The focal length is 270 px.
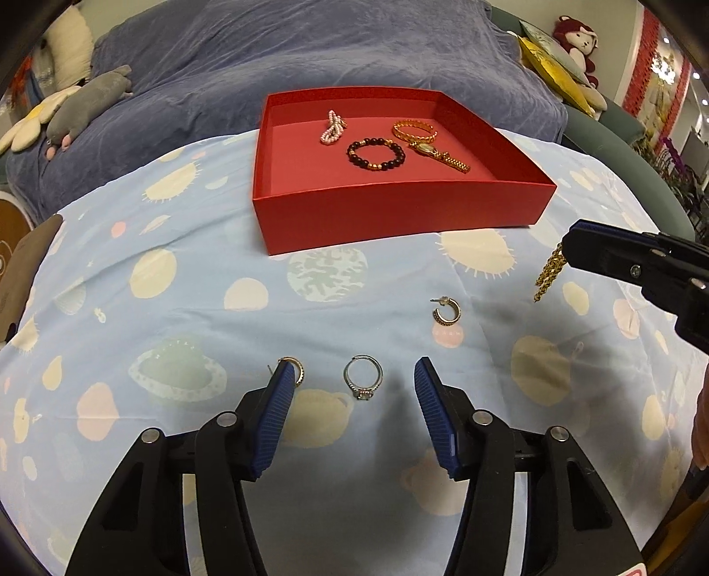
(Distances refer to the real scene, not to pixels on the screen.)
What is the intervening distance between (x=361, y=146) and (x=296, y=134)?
0.281ft

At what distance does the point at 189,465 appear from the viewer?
0.197ft

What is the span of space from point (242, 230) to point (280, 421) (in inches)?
5.95

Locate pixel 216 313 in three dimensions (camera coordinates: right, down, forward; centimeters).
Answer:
(-8.6, 1.0, 15.3)

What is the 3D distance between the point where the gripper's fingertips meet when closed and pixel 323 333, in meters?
0.032

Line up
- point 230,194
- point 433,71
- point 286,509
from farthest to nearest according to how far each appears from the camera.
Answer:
point 433,71, point 230,194, point 286,509

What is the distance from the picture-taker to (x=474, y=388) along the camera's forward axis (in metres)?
0.138

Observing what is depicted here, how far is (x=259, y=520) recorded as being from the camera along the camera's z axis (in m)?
0.094

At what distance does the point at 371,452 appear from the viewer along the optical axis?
0.119 meters

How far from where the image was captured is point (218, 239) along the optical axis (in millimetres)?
186

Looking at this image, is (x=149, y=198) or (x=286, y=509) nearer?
(x=286, y=509)

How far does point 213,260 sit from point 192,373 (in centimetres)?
8.2

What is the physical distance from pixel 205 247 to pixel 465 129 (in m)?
0.317

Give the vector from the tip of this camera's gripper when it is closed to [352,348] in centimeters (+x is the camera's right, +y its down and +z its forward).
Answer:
(-0.2, -0.7, 1.8)

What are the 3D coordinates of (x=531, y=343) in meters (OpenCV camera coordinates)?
(0.116, 0.030, 0.154)

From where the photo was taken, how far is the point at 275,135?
0.925 feet

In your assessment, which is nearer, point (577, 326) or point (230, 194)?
point (577, 326)

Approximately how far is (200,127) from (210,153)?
475mm

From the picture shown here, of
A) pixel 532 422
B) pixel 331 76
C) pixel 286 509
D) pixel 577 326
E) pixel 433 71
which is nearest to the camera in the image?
pixel 286 509

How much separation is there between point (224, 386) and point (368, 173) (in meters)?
0.215

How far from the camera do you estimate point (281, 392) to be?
0.099m

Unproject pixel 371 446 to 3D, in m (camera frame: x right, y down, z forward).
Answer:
(0.007, 0.073, 0.120)

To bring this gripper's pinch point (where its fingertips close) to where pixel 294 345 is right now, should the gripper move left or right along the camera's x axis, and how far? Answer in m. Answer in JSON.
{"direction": "left", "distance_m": 0.034}

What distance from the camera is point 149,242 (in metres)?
0.182

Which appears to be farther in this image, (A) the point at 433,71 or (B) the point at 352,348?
(A) the point at 433,71

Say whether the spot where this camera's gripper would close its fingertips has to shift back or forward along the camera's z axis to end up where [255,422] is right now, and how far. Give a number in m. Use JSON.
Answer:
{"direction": "back", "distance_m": 0.055}

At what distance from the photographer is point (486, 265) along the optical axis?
18.8 cm
